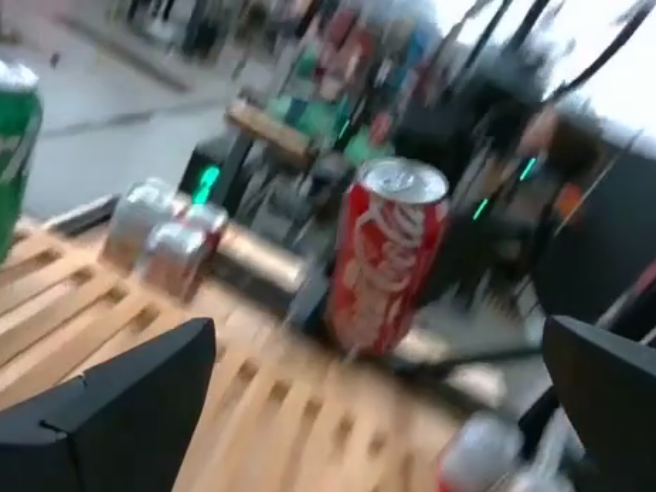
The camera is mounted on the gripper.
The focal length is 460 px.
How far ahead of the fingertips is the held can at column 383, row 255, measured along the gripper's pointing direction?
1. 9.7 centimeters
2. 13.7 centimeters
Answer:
2. 13.7 centimeters
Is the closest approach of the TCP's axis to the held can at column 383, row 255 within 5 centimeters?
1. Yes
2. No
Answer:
1. Yes
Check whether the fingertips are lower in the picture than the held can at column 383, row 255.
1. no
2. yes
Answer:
2. yes
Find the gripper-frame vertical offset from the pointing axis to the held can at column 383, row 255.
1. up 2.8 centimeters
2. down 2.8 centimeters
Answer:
2. down 2.8 centimeters
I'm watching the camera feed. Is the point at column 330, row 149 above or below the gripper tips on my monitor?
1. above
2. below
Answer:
1. above
